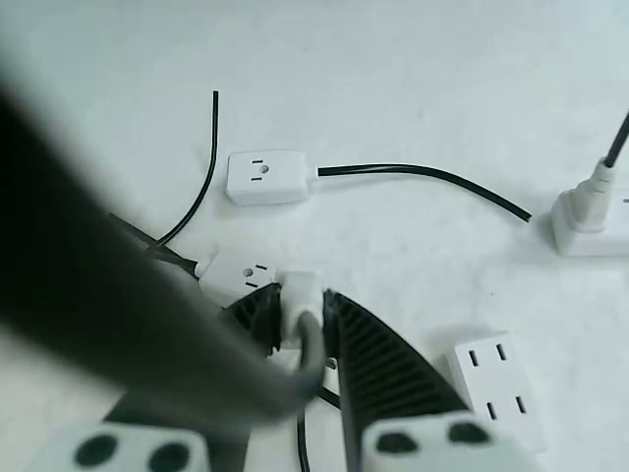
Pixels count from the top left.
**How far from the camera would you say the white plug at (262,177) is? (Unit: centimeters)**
Roughly 27 cm.

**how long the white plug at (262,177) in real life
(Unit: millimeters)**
55 mm or so.

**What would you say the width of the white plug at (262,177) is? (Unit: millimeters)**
Best guess: 32 mm.

